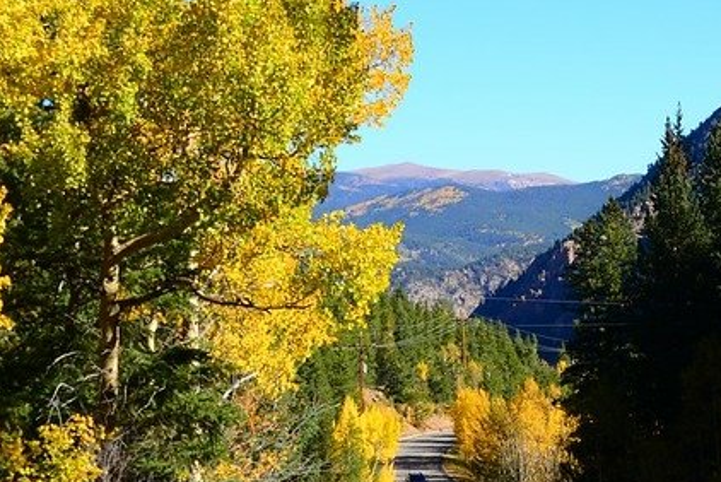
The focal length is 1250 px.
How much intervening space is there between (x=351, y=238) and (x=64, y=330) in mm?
4254

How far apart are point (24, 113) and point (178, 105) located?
1835mm

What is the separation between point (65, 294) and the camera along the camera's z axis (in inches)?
698

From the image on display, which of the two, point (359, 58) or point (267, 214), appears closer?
point (267, 214)

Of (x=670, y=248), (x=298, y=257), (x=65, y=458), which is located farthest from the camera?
(x=670, y=248)

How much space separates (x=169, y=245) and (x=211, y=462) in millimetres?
4269

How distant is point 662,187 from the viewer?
5404cm

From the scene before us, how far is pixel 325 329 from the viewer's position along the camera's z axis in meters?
19.1

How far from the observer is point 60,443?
45.2 feet

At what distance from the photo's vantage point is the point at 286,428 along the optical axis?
21.6 metres

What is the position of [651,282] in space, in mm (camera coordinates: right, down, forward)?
(11366, 1646, 49303)

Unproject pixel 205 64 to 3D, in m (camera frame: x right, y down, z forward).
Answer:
(-1.73, -1.97, 14.08)

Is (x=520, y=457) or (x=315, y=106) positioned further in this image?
(x=520, y=457)

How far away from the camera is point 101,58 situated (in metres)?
14.7

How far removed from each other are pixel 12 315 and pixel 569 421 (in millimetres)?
52198

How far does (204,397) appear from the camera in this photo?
56.7 feet

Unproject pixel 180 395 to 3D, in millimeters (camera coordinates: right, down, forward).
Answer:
(-2455, 2105, 16960)

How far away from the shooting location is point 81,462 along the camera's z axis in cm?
1372

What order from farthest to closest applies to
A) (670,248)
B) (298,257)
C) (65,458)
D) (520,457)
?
(520,457) > (670,248) > (298,257) > (65,458)

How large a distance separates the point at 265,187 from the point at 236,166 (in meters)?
0.41

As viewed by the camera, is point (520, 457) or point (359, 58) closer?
point (359, 58)

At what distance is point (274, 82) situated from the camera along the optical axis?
548 inches

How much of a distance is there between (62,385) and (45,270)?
225 centimetres
